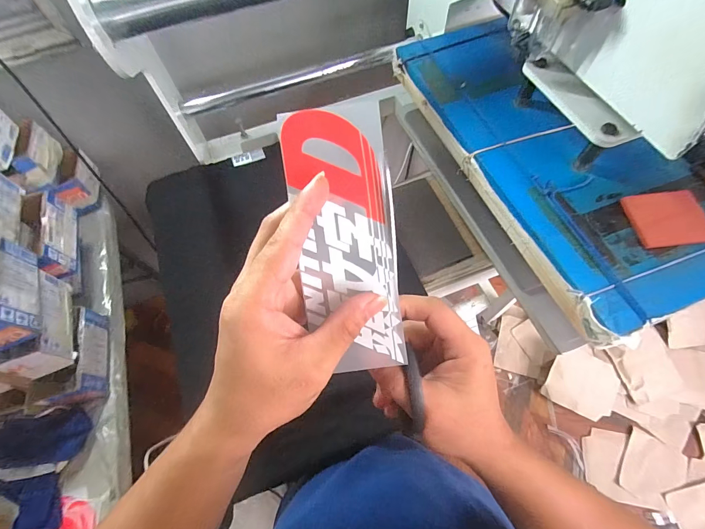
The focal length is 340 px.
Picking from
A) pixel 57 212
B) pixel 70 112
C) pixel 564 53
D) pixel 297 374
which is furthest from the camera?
pixel 70 112

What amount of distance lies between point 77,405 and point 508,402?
53.15 inches

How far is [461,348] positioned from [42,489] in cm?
72.5

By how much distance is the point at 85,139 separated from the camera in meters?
0.860

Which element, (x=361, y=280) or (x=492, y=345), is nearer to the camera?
(x=361, y=280)

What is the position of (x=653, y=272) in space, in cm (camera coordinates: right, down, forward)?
(37.1, 1.0, 41.6)

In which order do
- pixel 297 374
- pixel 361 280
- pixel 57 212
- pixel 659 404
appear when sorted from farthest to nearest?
1. pixel 659 404
2. pixel 57 212
3. pixel 361 280
4. pixel 297 374

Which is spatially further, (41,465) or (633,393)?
(633,393)

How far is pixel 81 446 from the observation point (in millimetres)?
586

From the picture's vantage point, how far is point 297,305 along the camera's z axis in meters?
0.217

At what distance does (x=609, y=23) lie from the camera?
0.392 metres

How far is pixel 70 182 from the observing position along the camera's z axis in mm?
782

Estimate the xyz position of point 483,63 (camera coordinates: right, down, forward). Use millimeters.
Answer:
(238, -367, 618)

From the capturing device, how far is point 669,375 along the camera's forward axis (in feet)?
4.321

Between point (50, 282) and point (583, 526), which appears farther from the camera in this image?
point (50, 282)

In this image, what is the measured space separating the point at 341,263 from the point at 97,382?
2.089 ft

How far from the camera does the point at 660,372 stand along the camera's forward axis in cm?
131.6

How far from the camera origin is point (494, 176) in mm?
506

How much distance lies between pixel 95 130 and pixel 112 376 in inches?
25.20

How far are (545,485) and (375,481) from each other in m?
0.189

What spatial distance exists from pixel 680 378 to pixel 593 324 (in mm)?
1393

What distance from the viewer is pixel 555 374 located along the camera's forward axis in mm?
1298

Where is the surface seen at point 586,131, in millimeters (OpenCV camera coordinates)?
(317, -181, 459)
